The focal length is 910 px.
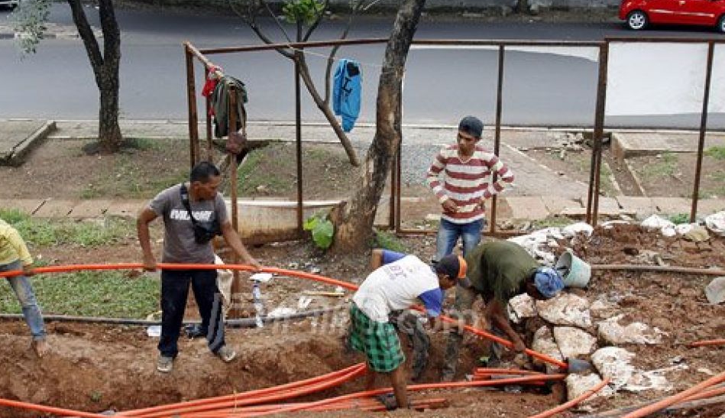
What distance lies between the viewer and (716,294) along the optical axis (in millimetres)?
8025

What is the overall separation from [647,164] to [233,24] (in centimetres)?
1367

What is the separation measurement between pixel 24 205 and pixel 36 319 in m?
4.90

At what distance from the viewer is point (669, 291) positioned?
820 centimetres

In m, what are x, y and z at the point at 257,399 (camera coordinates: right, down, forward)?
(-0.84, 1.51, 7.19)

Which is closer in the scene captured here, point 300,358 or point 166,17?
point 300,358

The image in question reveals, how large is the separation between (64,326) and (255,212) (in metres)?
2.50

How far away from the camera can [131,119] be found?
15971 millimetres

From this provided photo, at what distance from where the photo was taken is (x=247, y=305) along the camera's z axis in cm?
857

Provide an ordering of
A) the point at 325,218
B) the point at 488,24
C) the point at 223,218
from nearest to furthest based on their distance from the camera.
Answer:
the point at 223,218 < the point at 325,218 < the point at 488,24

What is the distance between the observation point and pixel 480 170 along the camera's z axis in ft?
26.3

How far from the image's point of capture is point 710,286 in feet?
26.6

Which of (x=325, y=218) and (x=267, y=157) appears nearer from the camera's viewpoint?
(x=325, y=218)

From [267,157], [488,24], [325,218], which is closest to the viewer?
[325,218]

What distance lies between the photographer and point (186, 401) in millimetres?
7267

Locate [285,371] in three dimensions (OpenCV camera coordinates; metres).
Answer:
(-0.65, 1.38, 7.69)

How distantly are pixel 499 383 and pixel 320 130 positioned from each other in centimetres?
860

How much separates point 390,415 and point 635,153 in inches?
332

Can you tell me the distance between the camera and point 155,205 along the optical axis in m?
6.73

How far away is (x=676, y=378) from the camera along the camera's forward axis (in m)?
6.75

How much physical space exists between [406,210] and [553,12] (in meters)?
16.4

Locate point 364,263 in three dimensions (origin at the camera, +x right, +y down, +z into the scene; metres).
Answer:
(0.02, 0.55, 9.27)

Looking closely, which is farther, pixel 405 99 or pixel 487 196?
pixel 405 99
